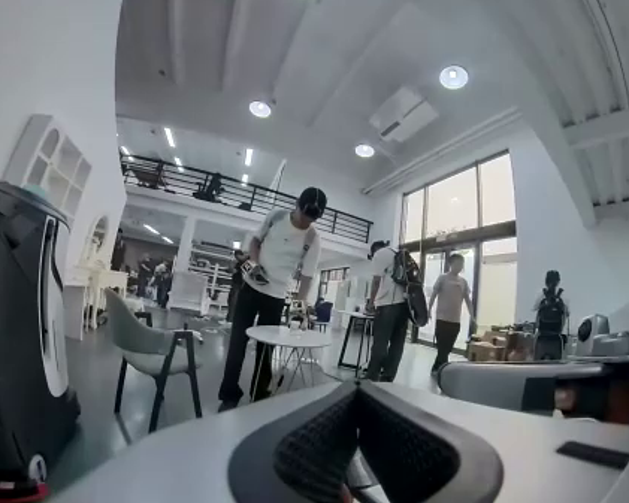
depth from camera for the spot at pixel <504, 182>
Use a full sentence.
Seen from the camera, the spot at pixel <504, 182> lies at a depth of 3223 mm.
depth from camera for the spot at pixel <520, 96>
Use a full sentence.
Seen from the camera, the spot at pixel <520, 96> lies at a depth of 920 mm.
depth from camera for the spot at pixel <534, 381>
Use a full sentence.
Seen from the camera, the spot at pixel <534, 381> lies at a depth of 73 mm.
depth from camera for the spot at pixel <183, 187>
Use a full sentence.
Seen from the camera, the spot at pixel <183, 187> lies at a depth of 4776 mm.
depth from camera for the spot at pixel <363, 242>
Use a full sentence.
Seen from the camera, the spot at pixel <363, 242> lies at a depth of 6157 mm.
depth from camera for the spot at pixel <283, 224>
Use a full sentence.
Seen from the camera, the spot at pixel <283, 224> lies at a depth of 1515 mm.
